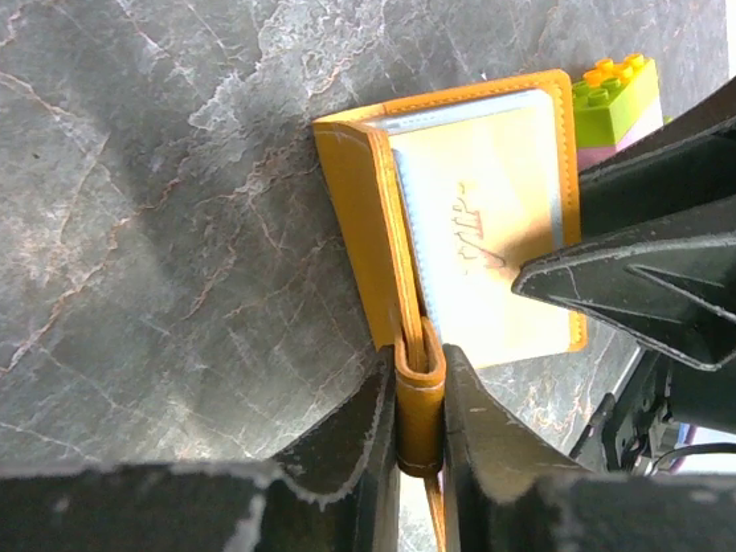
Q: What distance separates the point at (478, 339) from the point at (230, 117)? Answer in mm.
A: Roughly 96 millimeters
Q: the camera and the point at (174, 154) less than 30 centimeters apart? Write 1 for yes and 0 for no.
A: 1
